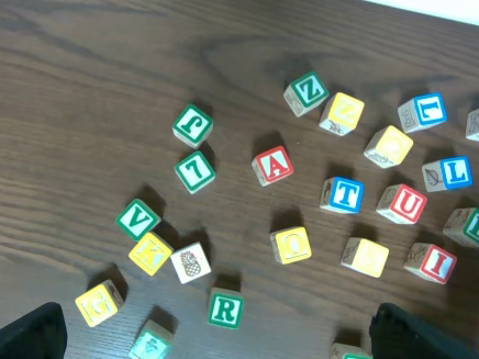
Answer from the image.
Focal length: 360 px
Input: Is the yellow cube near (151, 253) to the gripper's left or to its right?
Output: Left
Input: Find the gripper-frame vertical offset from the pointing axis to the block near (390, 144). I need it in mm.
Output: 36 mm down
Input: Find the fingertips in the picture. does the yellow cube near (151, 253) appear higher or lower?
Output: Higher
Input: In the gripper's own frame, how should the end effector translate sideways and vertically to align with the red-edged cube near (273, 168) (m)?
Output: 0.056 m to the right; 0.055 m down
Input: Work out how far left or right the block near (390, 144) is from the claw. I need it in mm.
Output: 175 mm to the right
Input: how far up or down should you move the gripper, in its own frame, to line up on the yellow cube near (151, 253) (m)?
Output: 0.122 m down
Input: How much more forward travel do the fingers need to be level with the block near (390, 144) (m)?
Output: 0.272 m
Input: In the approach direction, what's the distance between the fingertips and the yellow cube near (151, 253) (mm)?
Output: 208 mm
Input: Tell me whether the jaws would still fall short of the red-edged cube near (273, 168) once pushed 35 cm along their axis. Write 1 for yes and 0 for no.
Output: 0
